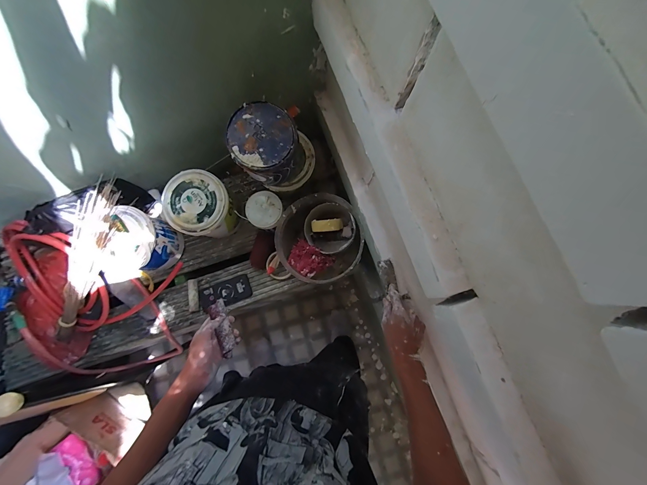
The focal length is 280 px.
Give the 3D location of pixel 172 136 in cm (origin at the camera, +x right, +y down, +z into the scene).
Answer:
(-39.1, -27.6, 72.0)

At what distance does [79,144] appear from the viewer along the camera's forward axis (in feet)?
2.15

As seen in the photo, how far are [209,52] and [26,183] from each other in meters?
0.64

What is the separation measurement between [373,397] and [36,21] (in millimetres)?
1592

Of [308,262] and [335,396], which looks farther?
[308,262]

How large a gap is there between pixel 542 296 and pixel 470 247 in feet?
0.34

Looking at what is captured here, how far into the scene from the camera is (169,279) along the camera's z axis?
2.864ft

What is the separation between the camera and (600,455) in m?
0.25

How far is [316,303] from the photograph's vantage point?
1437mm

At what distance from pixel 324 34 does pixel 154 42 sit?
1.018 ft

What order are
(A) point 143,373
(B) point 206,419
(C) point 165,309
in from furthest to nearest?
(A) point 143,373, (C) point 165,309, (B) point 206,419

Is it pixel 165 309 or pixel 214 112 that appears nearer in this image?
pixel 214 112

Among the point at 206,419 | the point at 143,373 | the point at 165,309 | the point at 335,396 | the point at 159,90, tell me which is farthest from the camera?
the point at 143,373

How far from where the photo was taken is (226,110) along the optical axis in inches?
27.48

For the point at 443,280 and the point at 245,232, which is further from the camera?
the point at 245,232

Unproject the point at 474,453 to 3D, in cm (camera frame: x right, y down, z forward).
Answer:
(31.9, 44.5, 58.5)

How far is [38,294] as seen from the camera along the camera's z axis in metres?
0.91

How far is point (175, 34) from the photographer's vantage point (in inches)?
19.69

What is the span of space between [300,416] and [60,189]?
96.8 centimetres

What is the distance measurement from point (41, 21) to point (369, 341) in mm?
1454

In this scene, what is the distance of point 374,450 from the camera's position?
4.267 ft

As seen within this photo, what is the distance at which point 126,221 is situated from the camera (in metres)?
0.74

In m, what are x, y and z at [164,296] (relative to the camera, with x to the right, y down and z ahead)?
(-0.526, 0.179, 0.915)
